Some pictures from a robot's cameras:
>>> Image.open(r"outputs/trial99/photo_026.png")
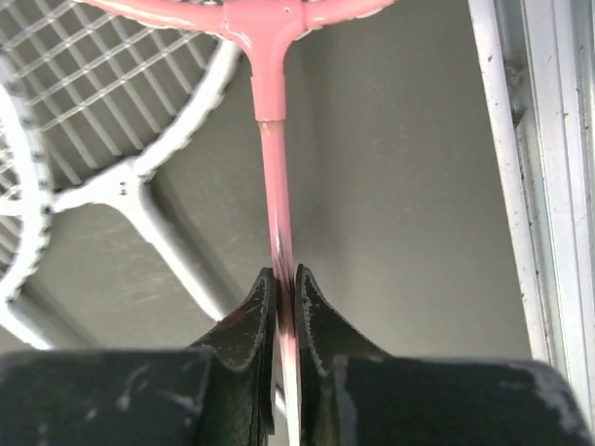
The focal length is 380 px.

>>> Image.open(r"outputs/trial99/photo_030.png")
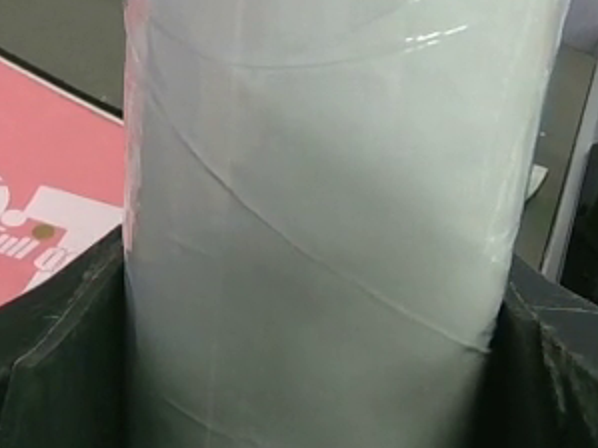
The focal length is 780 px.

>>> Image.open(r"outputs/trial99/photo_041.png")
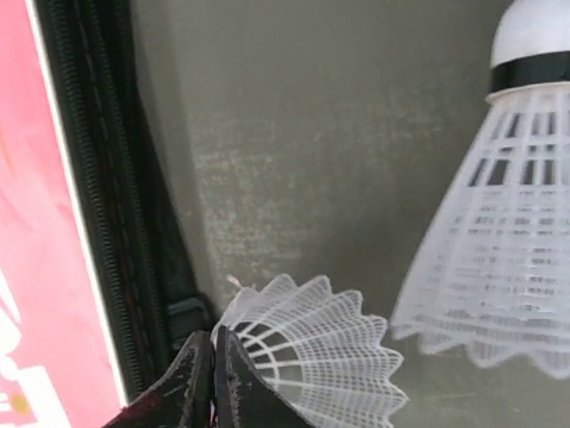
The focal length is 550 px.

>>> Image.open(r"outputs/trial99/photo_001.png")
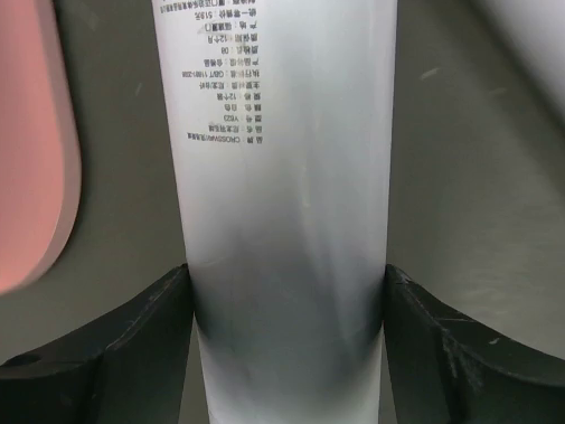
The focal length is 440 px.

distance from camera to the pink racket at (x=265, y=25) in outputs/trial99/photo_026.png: 9 centimeters
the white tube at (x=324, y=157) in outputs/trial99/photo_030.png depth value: 8 centimeters
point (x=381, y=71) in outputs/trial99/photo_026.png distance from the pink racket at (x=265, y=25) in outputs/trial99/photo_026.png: 5 centimeters
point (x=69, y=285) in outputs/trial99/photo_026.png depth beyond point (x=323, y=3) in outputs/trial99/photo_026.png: 8 centimeters
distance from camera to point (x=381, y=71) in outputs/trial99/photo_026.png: 12 centimeters
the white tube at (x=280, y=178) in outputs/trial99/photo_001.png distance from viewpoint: 11 centimeters
